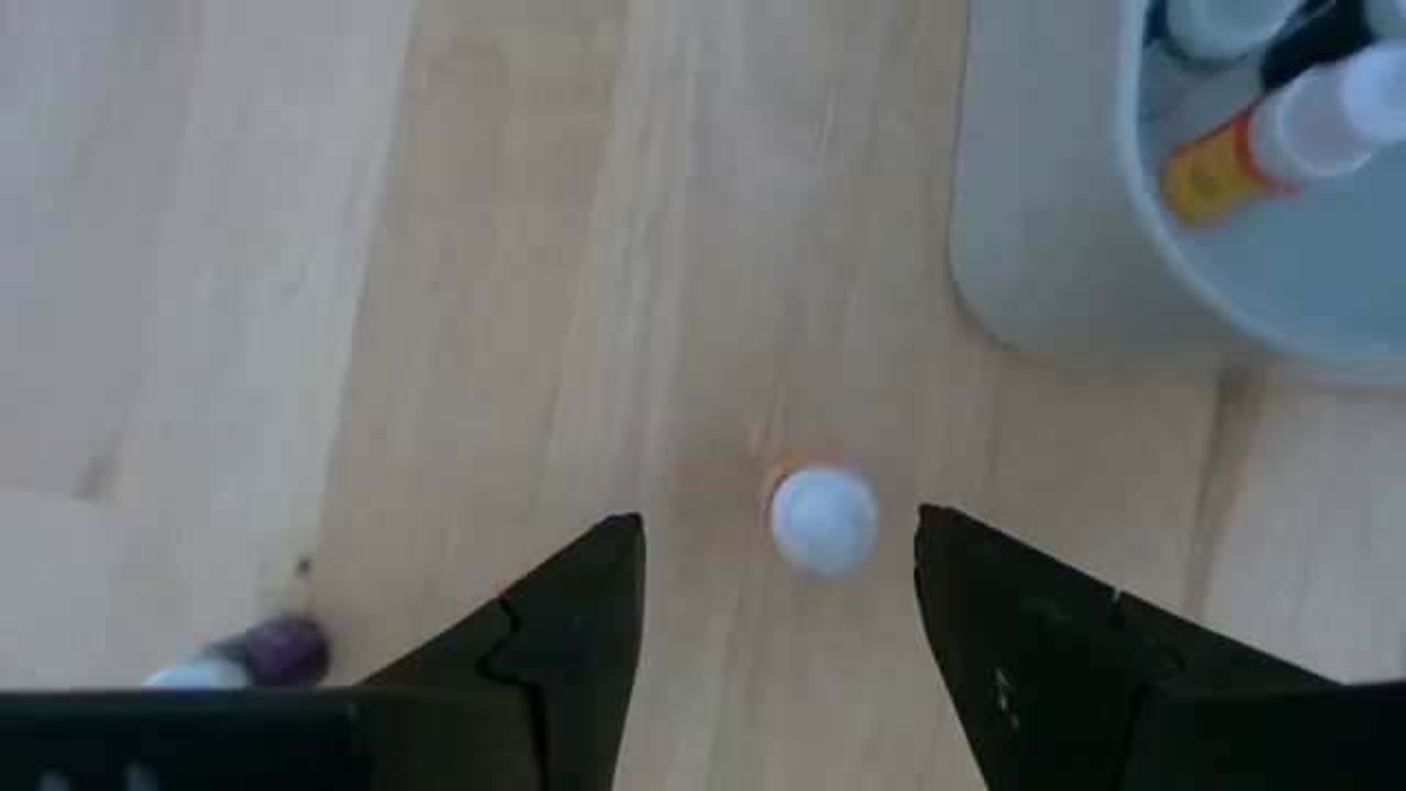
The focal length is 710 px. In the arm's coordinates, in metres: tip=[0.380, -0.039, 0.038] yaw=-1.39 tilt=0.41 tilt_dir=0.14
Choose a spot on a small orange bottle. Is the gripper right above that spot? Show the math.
Small orange bottle: pixel (822, 517)
Spot straight below the gripper: (768, 519)
Gap right in the picture ~ 0.008 m
Gap up in the picture ~ 0.001 m
Picture right, in the arm's axes = (cos(yaw), sin(yaw)) = (cos(-1.39), sin(-1.39)) = (0.180, -0.984)
Picture up, in the arm's axes = (-sin(yaw), cos(yaw)) = (0.984, 0.180)
Move = gap right * picture right + gap up * picture up = 0.008 * (0.180, -0.984) + 0.001 * (0.984, 0.180) = (0.002, -0.008) m
Goal = tip + move = (0.380, -0.039) + (0.002, -0.008) = (0.382, -0.047) m
Distance to move = sqrt(0.002**2 + (-0.008)**2) = 0.008 m
Lined up (within 0.02 m)? 0.008 < 0.02, so yes
